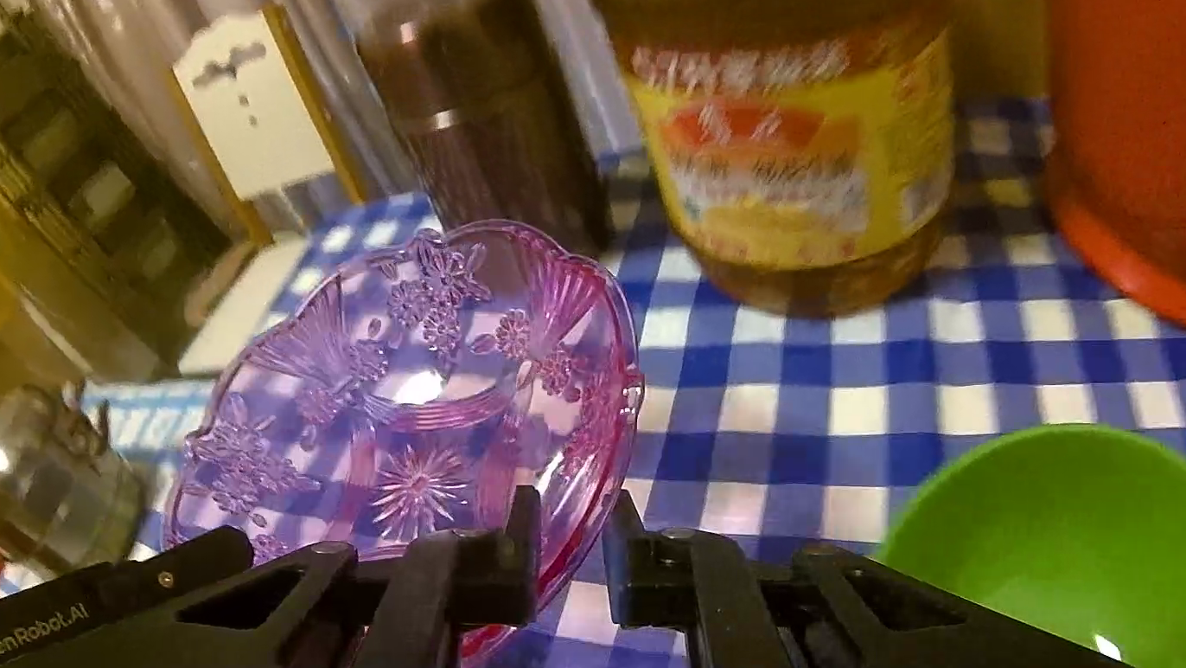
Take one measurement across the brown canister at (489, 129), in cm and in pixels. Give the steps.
True size ≈ 10.1 cm
Edge pixels: (413, 160), (571, 98)
Apparent size = √((571 − 413)² + (160 − 98)²) = 170 px
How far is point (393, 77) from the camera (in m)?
0.334
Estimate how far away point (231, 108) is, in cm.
118.5
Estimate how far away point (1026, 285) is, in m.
0.288
